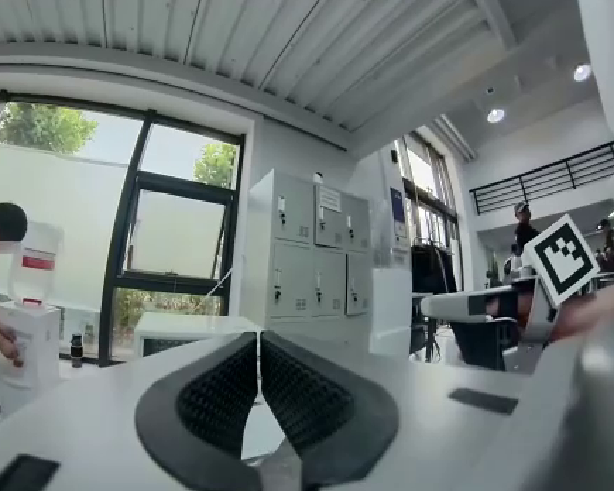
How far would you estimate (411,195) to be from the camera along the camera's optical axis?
3.934 metres

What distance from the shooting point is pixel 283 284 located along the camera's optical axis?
1.213 metres

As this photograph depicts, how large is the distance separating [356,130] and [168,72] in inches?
84.50

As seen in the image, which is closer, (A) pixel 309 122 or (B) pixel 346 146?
(A) pixel 309 122

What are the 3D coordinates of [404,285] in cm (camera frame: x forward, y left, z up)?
(187.8, -86.6, -35.6)

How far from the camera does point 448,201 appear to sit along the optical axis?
5454 millimetres

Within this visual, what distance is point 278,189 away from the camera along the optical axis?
1.287 meters

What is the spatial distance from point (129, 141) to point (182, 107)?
1.928 ft

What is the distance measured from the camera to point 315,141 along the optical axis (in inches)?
88.52

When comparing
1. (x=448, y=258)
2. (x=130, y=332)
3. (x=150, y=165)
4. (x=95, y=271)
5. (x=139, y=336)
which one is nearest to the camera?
(x=139, y=336)

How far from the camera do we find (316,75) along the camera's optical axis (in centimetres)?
166.9

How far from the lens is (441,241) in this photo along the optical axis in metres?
4.656

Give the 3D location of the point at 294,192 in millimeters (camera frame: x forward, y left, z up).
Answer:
(1359, 76, 343)

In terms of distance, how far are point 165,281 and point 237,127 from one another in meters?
1.607

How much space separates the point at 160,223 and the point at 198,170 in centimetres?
62.0

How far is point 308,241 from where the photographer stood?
136.6 centimetres

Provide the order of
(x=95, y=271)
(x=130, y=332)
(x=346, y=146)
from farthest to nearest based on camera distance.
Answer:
(x=346, y=146) > (x=130, y=332) > (x=95, y=271)

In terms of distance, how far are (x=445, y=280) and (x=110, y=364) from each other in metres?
3.857

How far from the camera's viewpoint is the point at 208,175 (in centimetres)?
178.7

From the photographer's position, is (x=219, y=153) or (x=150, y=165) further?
(x=219, y=153)

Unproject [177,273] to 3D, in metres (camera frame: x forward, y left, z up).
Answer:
(1.648, 1.132, -0.262)

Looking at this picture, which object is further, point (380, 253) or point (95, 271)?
point (380, 253)

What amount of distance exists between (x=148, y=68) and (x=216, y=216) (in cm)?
146.7
